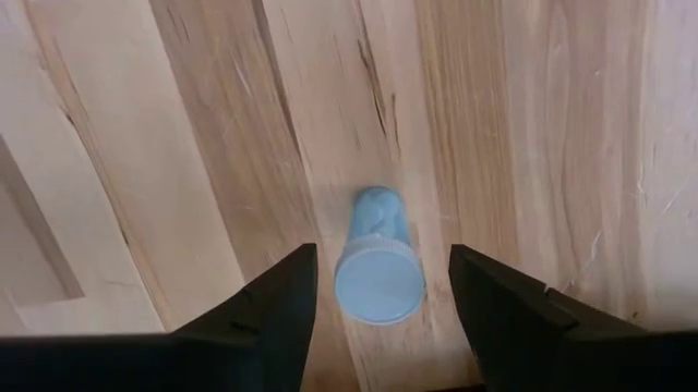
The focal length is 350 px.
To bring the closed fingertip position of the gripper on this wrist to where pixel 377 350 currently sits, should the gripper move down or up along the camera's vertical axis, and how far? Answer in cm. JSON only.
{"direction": "down", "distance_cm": 6.2}

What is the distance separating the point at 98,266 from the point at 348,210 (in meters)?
0.134

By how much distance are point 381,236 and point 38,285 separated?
200 millimetres

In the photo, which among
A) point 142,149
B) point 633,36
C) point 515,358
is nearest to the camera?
point 515,358

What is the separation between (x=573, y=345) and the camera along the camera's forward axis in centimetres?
5.5

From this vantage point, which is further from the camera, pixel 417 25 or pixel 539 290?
pixel 417 25

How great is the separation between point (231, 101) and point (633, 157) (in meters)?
0.169

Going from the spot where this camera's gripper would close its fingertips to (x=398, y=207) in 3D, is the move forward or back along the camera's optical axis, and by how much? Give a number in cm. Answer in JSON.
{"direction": "forward", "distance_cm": 3.9}

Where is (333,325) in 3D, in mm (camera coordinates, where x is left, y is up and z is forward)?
(12, -66, 181)

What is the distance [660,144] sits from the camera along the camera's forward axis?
142 mm

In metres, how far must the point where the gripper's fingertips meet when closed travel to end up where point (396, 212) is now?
0.034

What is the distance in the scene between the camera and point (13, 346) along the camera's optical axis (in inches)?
1.36

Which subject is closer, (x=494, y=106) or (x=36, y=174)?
(x=494, y=106)

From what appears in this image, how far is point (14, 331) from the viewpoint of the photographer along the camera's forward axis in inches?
7.79

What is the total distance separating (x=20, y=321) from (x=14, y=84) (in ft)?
0.431

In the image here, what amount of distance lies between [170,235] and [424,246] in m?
0.123

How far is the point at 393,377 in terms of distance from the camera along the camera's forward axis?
0.619ft

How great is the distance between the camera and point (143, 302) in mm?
185

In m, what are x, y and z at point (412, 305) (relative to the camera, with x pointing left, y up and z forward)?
(-0.017, -0.032, 0.104)

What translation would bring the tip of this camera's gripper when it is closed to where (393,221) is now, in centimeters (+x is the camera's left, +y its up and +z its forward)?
(-0.2, 1.0, 1.4)

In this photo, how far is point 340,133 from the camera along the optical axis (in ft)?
0.493

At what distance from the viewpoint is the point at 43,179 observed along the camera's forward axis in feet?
0.550

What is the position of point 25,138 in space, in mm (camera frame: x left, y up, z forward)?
(153, 27, 162)

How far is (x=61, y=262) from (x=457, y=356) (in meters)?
0.211

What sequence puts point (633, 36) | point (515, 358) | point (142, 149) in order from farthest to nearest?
point (142, 149)
point (633, 36)
point (515, 358)

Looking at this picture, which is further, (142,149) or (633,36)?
(142,149)

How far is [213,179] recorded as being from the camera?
0.529 feet
